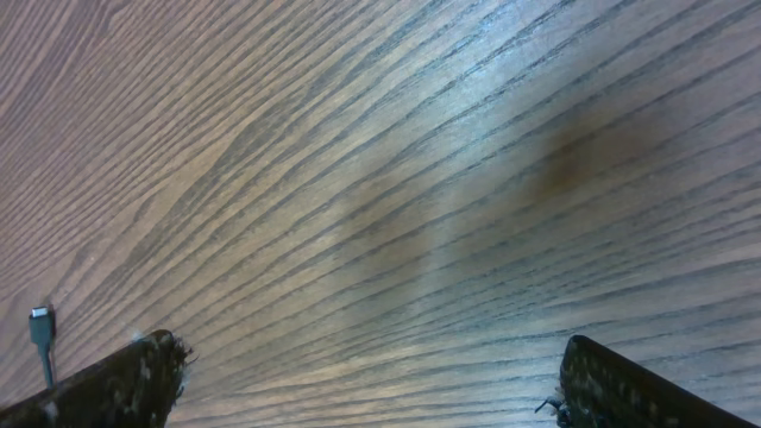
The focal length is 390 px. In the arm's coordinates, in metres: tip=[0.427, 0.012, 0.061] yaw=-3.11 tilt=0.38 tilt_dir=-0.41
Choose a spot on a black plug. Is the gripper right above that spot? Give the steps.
Black plug: pixel (41, 319)
Spot straight below the gripper: (434, 257)
Offset right in the picture ≈ -0.283 m
Offset up in the picture ≈ -0.090 m
Picture right, in the arm's axes = (cos(yaw), sin(yaw)) = (cos(-3.11), sin(-3.11)) = (-1.000, -0.032)
Picture up, in the arm's axes = (-sin(yaw), cos(yaw)) = (0.032, -1.000)
Move = offset right × picture right + offset up × picture up = -0.283 × (-1.000, -0.032) + (-0.090) × (0.032, -1.000) = (0.280, 0.099) m
Goal = tip + move = (0.427, 0.012) + (0.280, 0.099) = (0.707, 0.111) m
Length of the move = √(0.280² + 0.099²) = 0.297 m
Lined up (within 0.02 m)? 0.297 ≥ 0.02, so no
